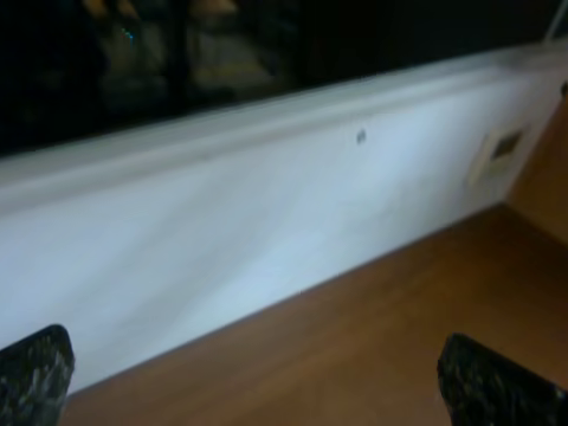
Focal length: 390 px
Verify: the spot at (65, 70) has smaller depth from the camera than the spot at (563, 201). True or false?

True

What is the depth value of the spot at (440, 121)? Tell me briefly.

The camera is separated from the spot at (440, 121) by 64.6 cm.

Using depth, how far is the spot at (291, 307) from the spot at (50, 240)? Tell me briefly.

The real-world distance between the spot at (291, 307) and the spot at (50, 240) is approximately 45.1 cm.

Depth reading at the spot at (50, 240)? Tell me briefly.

The distance from the camera to the spot at (50, 240) is 39.4 cm.

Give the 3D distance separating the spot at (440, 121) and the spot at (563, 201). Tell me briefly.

Between the spot at (440, 121) and the spot at (563, 201), the distance is 49.4 cm.

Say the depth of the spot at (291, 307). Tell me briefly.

In this image, the depth of the spot at (291, 307) is roughly 73.0 cm.

